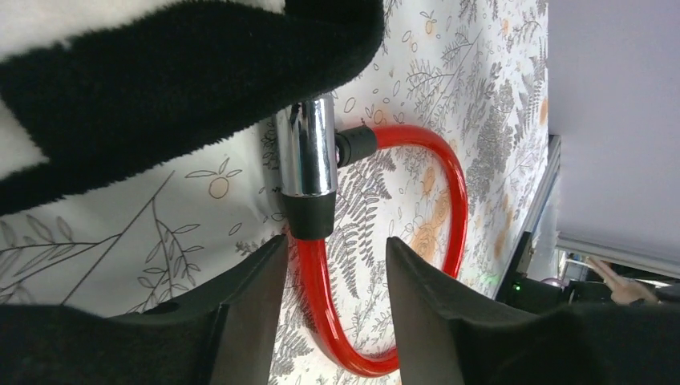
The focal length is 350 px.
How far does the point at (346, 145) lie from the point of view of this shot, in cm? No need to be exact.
16 cm
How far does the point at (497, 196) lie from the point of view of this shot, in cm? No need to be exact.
40 cm
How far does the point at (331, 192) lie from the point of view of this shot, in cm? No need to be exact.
15 cm
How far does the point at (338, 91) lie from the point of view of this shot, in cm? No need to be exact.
17 cm
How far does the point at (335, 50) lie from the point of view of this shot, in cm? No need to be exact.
10 cm
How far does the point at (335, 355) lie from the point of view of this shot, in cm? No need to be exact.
19 cm
